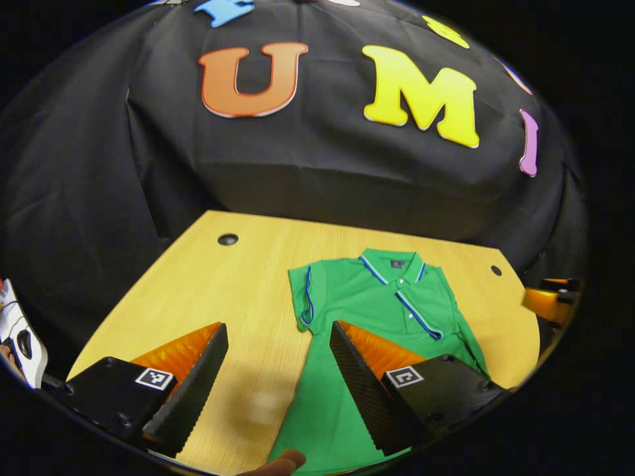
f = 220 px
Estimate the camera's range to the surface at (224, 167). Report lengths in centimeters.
51
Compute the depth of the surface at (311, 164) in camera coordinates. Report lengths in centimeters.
51
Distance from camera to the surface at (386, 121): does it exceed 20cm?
Yes
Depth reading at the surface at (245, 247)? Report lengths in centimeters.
48
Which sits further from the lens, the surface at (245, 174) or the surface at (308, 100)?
surface at (245, 174)
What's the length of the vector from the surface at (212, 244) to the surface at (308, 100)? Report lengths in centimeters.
47
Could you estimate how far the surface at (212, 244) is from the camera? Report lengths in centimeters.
47
